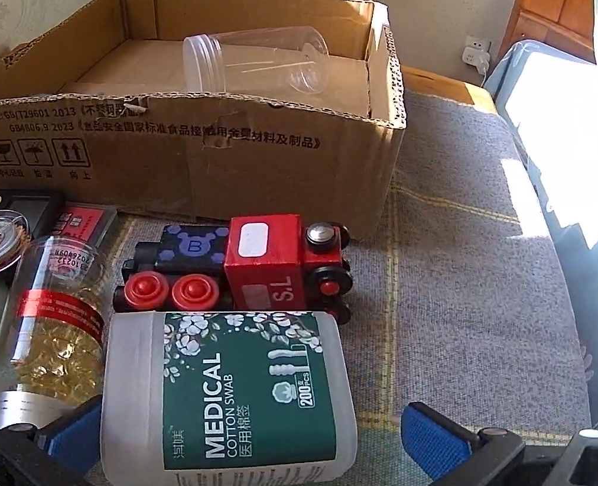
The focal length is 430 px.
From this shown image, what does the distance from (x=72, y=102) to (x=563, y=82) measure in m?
1.042

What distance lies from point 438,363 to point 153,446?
0.139 meters

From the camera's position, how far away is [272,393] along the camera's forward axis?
13.4 centimetres

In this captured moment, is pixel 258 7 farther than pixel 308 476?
Yes

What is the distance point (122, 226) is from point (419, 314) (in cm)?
17.0

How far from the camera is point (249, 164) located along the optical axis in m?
0.208

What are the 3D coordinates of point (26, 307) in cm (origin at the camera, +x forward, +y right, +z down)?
(14.5, -10.4, 2.2)

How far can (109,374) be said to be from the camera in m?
0.129

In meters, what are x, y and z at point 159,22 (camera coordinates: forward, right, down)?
(0.388, -0.133, -0.227)

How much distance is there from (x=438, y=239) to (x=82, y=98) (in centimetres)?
21.2

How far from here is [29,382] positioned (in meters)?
0.130

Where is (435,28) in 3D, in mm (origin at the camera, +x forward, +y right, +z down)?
(1290, 459, -718)

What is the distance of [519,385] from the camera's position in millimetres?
196

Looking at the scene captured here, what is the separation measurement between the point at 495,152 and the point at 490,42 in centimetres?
122.6

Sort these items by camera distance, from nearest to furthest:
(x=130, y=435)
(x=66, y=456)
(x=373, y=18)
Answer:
(x=66, y=456) < (x=130, y=435) < (x=373, y=18)

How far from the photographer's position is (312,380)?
0.139 meters

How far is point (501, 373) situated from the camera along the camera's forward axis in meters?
0.199

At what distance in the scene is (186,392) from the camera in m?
0.129

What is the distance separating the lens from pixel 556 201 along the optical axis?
2.592 ft

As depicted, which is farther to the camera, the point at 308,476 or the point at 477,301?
the point at 477,301

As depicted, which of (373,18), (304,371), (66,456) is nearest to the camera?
(66,456)

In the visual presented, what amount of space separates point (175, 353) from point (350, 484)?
8.8 centimetres

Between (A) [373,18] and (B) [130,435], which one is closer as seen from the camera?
(B) [130,435]
